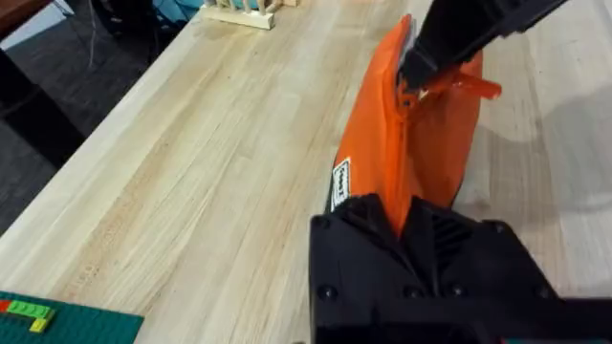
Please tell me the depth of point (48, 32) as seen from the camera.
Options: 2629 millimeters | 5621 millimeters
2629 millimeters
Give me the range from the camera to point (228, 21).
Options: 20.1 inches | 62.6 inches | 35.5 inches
20.1 inches
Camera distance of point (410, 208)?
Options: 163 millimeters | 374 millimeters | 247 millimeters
163 millimeters
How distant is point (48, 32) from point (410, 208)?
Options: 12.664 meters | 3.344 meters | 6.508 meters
3.344 meters
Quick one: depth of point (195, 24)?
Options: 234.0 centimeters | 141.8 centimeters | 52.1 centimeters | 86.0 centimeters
52.1 centimeters
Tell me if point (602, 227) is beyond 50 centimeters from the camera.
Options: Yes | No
No
